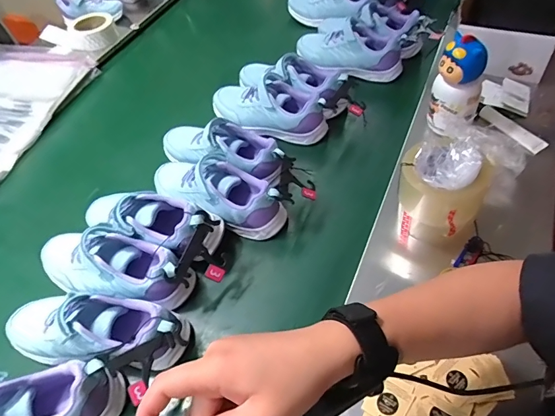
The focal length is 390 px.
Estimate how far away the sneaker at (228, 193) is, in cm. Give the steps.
Opposite edges: (164, 163), (284, 226)
Real size across the line of sight ≈ 21.7 cm
Size in the image = √((284 − 164)² + (226 − 163)²) = 136 px
Depth = focal length × real size ÷ size in the image = 390 × 21.7 ÷ 136 = 62.2 cm
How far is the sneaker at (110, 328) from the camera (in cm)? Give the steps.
Opposite edges: (4, 326), (191, 337)
Real size across the line of sight ≈ 23.8 cm
Size in the image = √((191 − 4)² + (337 − 326)²) = 187 px
Depth = focal length × real size ÷ size in the image = 390 × 23.8 ÷ 187 = 49.6 cm
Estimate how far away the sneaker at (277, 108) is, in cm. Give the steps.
Opposite edges: (221, 88), (326, 133)
Real size across the line of sight ≈ 21.9 cm
Size in the image = √((326 − 221)² + (133 − 88)²) = 114 px
Depth = focal length × real size ÷ size in the image = 390 × 21.9 ÷ 114 = 74.9 cm
